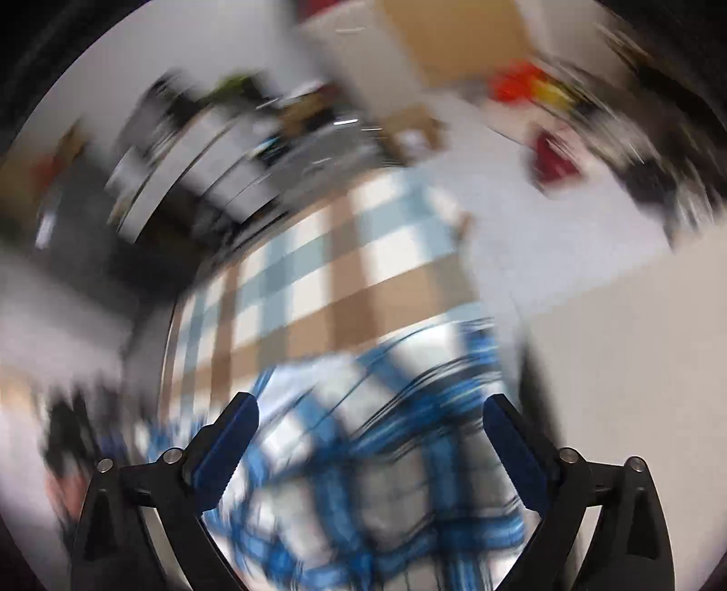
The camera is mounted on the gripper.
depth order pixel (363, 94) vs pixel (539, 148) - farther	Pixel (363, 94)
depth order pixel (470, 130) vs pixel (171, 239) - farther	Pixel (171, 239)
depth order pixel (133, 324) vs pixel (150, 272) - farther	Pixel (133, 324)
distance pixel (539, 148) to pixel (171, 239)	210 cm
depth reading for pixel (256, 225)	149 cm
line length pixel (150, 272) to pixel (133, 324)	100 cm
